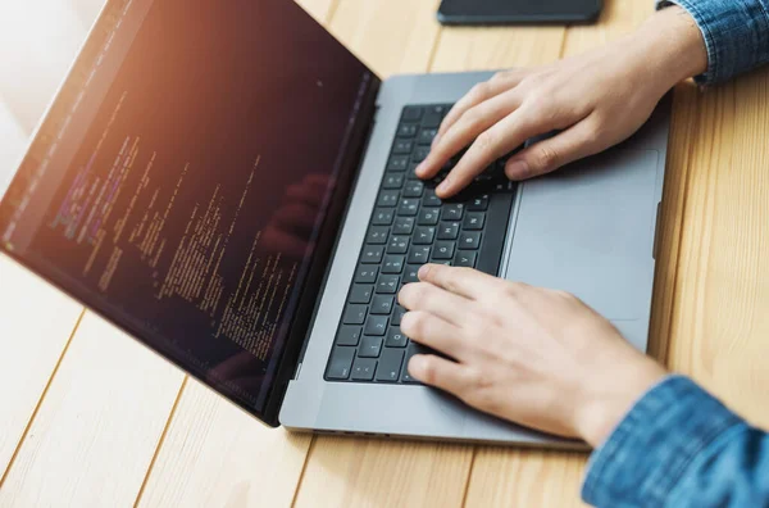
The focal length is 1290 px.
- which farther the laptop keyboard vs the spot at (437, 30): the spot at (437, 30)
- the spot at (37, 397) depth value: 1.22m
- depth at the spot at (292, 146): 1.19m
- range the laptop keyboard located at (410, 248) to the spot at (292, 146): 0.15m
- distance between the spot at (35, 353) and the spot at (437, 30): 0.52m
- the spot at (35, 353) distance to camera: 1.25m
